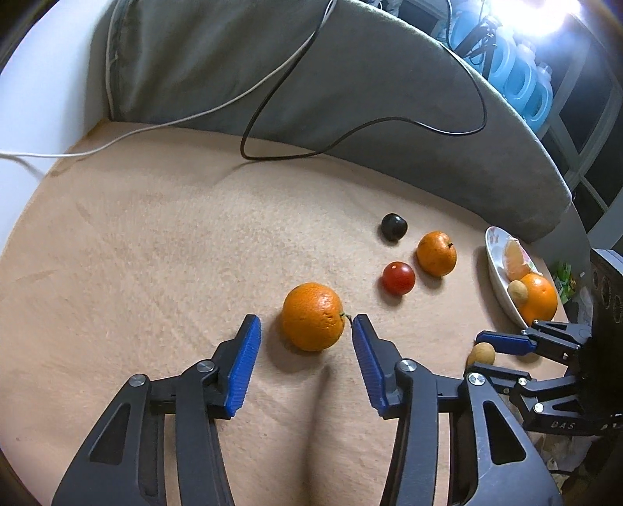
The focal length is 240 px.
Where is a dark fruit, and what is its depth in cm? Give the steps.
Location: (392, 225)
Edges: (383, 217), (403, 237)
Span in the image = √((403 - 383)² + (237 - 217)²) = 28 px
Real span ≈ 2.5 cm
Depth = focal length · real span / span in the image = 240 · 2.5 / 28 = 21.4 cm
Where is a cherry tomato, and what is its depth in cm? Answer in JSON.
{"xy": [399, 276], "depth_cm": 16.2}
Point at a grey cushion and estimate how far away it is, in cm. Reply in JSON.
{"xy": [351, 58], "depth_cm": 17.3}
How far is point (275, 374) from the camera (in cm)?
11.4
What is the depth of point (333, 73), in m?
0.188
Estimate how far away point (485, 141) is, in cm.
22.7
